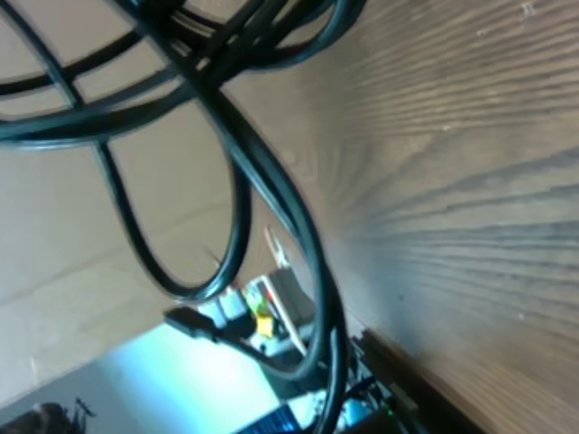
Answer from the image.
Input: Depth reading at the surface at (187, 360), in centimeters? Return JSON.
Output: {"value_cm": 390.2}
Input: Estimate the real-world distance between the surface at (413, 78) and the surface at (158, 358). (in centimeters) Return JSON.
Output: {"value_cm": 394.9}
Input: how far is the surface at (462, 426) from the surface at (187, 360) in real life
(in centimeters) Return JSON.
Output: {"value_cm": 377.3}
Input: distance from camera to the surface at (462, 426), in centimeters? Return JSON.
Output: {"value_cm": 34.4}
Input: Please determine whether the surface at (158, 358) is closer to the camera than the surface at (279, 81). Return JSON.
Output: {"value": false}
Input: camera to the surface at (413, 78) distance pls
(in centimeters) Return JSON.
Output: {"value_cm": 20.2}
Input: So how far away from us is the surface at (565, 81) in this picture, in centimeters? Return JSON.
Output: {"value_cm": 12.8}
